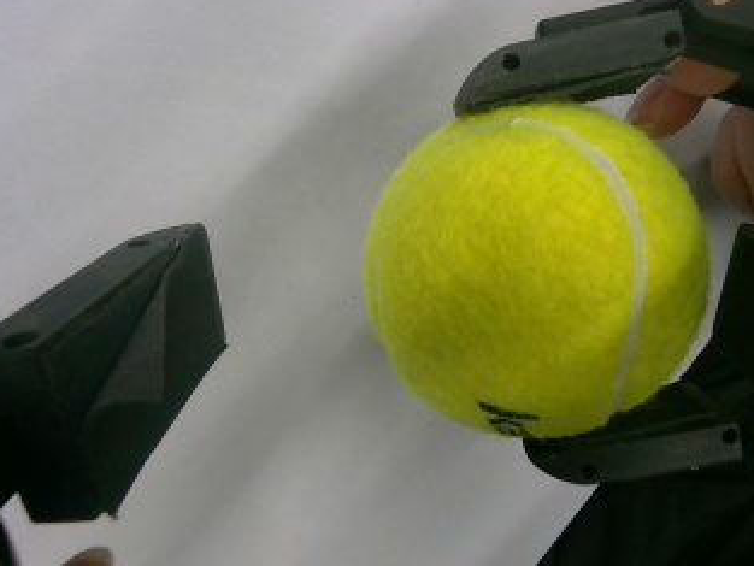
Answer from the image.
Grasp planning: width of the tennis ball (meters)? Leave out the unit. 0.066
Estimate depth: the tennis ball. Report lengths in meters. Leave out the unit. 0.091
